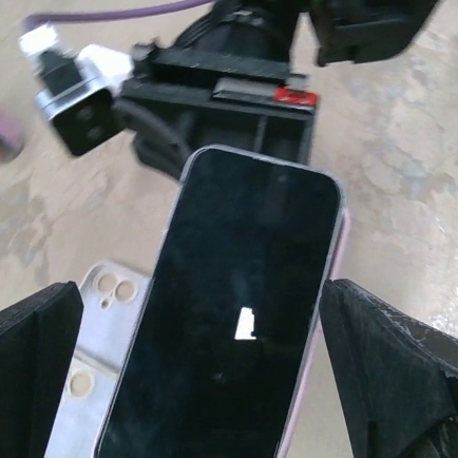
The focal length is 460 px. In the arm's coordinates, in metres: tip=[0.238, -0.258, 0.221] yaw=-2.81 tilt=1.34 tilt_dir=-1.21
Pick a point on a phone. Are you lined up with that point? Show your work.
Phone: pixel (217, 359)
Where the gripper would land if it went straight down: (218, 322)
Offset right in the picture ≈ 0.000 m
Offset up in the picture ≈ -0.014 m
Picture right, in the arm's axes = (cos(yaw), sin(yaw)) = (cos(-2.81), sin(-2.81)) = (-0.946, -0.326)
Picture up, in the arm's axes = (-sin(yaw), cos(yaw)) = (0.326, -0.946)
Move = offset right × picture right + offset up × picture up = 0.000 × (-0.946, -0.326) + (-0.014) × (0.326, -0.946) = (-0.005, 0.013) m
Target = tip + move = (0.238, -0.258) + (-0.005, 0.013) = (0.233, -0.245) m
Distance to move = √((-0.005)² + 0.013²) = 0.014 m
Lined up (within 0.02 m)? 0.014 < 0.02, so yes
